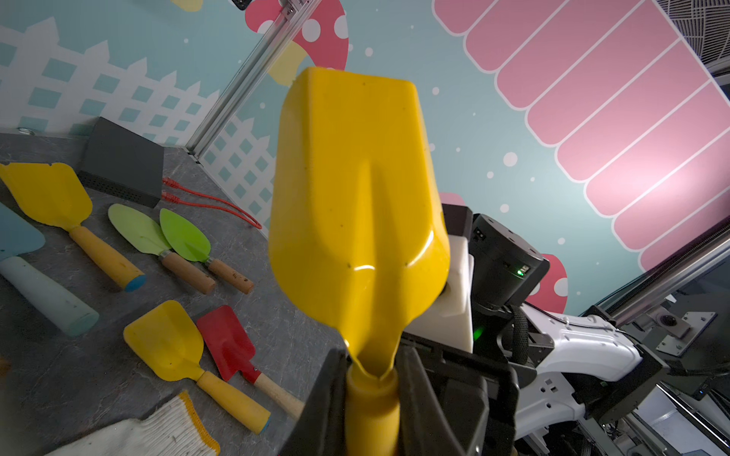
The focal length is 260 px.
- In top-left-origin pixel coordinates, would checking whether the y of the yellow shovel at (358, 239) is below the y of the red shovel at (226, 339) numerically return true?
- yes
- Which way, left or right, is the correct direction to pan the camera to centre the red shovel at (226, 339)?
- left
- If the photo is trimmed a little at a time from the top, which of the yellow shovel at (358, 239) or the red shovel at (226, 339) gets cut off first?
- the yellow shovel
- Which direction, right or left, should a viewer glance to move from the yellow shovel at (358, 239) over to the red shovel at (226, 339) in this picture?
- left
